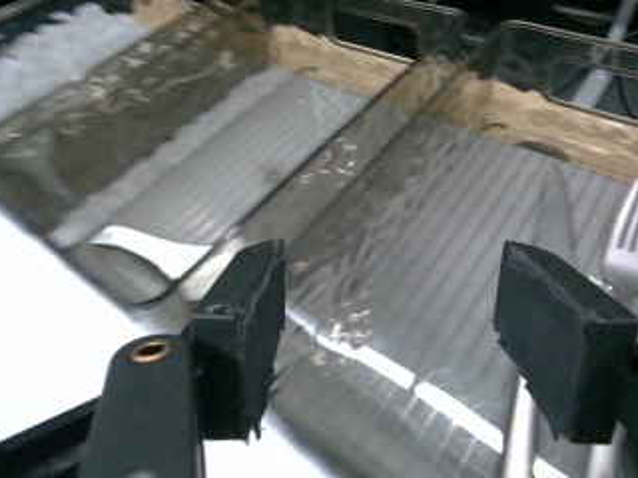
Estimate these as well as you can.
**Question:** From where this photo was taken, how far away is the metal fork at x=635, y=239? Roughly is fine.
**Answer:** About 9 in.

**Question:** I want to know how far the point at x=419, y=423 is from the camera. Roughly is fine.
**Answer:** About 8 in.

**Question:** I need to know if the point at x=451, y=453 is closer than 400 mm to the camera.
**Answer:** Yes.

